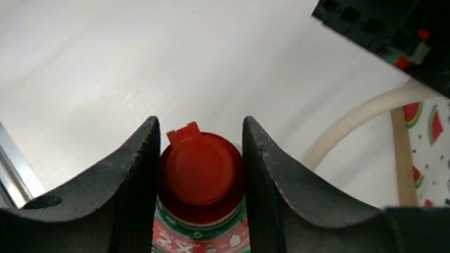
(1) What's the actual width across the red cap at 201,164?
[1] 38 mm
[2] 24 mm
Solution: 2
